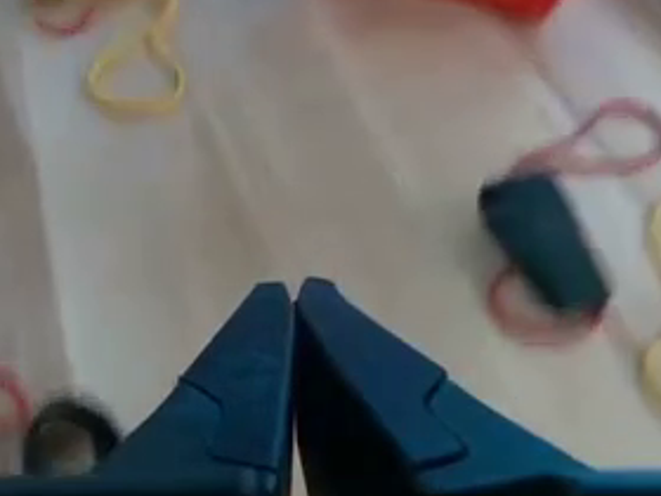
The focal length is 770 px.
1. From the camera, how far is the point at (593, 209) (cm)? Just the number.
31.2
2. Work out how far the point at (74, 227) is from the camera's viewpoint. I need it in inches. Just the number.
10.5
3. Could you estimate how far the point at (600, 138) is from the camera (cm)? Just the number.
33.6
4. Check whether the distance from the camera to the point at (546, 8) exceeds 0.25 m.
Yes.
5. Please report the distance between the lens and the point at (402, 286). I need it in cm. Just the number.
27.6
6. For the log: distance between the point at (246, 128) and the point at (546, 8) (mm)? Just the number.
160
